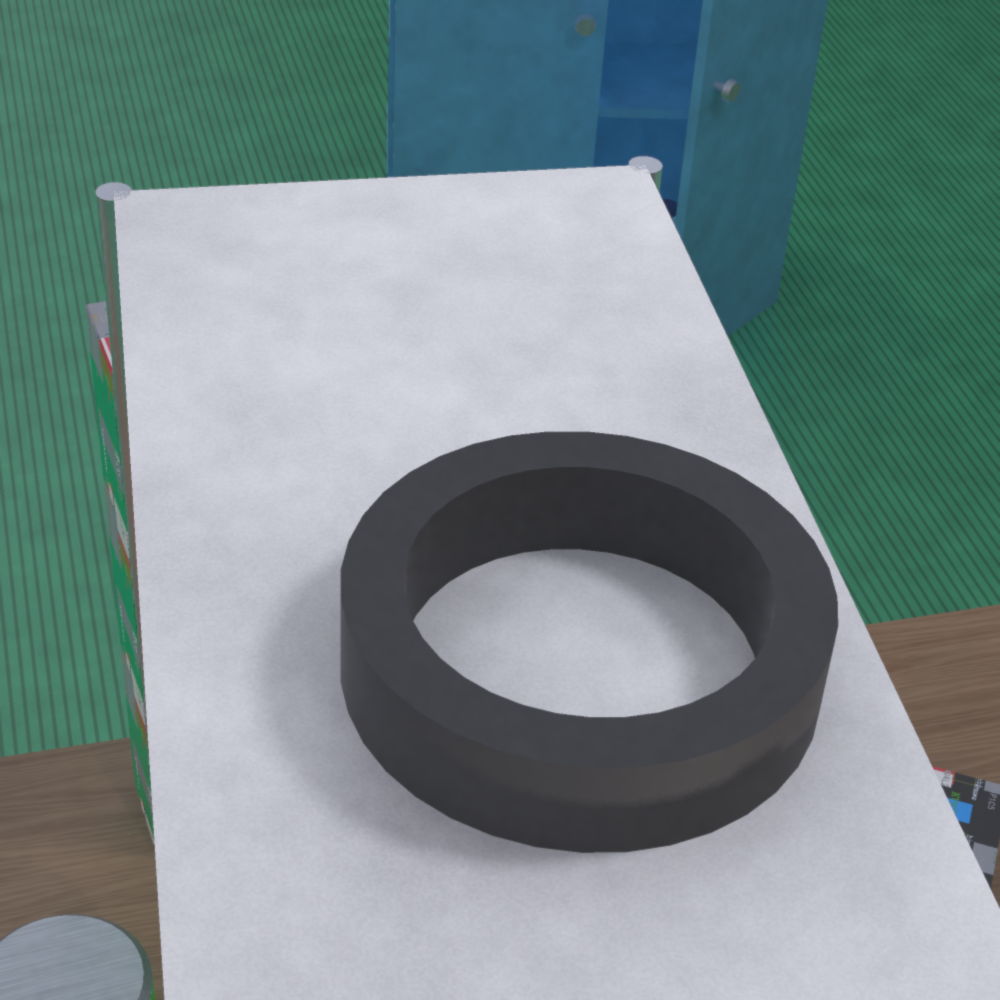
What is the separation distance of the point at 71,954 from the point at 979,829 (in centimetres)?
47.6

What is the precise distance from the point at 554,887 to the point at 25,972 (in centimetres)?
60.8

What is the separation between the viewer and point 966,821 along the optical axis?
103.8cm

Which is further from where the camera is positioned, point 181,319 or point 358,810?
point 181,319

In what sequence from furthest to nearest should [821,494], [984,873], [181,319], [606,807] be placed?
[821,494]
[984,873]
[181,319]
[606,807]

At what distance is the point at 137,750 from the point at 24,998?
0.148m

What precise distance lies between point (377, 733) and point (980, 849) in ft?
2.337

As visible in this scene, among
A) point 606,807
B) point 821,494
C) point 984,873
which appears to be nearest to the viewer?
point 606,807

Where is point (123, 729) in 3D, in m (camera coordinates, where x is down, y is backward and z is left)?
(0.246, -2.070, 0.403)

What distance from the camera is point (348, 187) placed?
1.830ft

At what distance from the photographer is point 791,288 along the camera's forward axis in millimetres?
2804

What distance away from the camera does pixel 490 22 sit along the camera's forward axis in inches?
97.35

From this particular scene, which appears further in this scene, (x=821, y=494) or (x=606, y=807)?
(x=821, y=494)

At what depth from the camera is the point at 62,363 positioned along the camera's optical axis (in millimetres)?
2574

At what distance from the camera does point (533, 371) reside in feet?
1.616

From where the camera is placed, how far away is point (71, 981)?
90.4 cm

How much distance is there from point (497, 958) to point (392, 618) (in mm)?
71

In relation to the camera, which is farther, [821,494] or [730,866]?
[821,494]

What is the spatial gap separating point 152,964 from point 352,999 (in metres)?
0.646

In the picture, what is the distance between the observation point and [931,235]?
9.638 ft

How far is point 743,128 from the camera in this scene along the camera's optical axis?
96.72 inches

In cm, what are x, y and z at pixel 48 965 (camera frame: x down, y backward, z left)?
(21.9, -91.0, 21.2)

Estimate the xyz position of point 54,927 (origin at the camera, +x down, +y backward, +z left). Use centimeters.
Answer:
(20.5, -92.7, 21.4)
